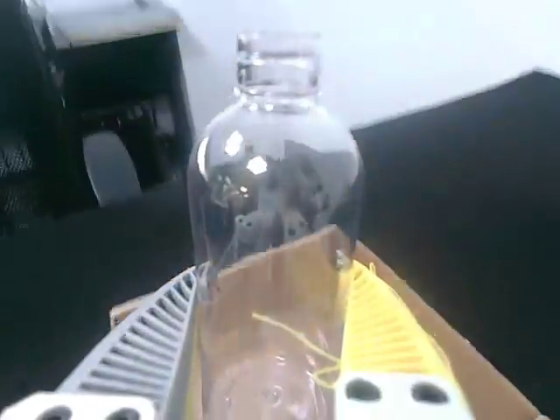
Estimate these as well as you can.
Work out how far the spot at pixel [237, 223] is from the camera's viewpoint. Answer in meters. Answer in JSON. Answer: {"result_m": 0.095}
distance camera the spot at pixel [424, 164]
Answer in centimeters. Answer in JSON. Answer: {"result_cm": 47.6}
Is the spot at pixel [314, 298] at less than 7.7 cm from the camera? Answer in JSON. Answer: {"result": false}
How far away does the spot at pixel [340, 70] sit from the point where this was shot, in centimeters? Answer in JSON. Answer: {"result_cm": 101.2}
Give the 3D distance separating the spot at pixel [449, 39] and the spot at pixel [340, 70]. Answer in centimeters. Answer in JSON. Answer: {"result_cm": 29.8}
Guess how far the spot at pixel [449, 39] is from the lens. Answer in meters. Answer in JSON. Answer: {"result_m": 0.764}
